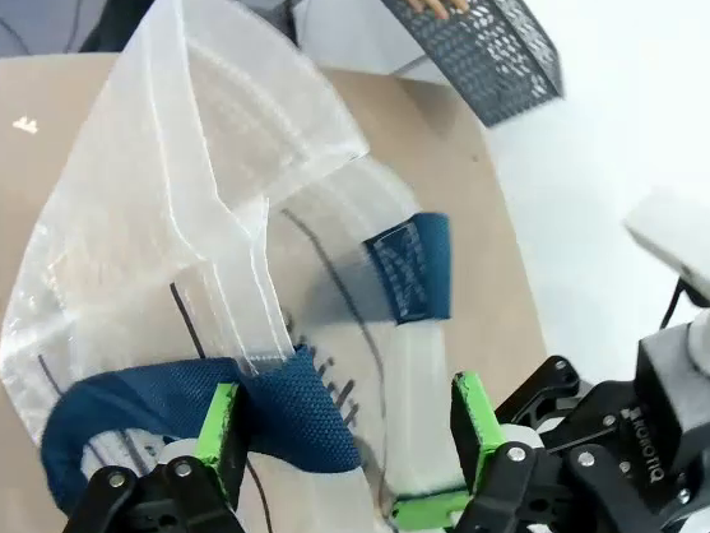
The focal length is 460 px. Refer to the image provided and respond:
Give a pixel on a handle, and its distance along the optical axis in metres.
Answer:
[170,411], 0.147 metres

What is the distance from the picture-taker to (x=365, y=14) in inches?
62.49

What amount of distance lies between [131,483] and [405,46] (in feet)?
5.485

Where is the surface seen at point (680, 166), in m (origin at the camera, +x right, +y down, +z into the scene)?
(0.845, -0.275, 0.978)

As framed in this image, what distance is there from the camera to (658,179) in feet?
3.383

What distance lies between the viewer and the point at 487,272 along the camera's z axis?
717 millimetres

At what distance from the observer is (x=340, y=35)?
1687 millimetres

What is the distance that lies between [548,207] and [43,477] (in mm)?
1337

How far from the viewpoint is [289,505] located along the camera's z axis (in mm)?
371

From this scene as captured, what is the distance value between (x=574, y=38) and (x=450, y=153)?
0.710 metres

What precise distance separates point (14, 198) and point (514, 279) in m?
0.749

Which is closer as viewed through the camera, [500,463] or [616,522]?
[616,522]

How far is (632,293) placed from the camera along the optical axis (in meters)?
1.148

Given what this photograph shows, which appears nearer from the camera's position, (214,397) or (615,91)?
(214,397)

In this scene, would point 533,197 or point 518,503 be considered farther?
point 533,197

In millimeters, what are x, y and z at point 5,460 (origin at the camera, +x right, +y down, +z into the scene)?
(-238, 126, 226)

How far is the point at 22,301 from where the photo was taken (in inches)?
10.08

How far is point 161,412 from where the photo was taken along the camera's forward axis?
0.487 feet
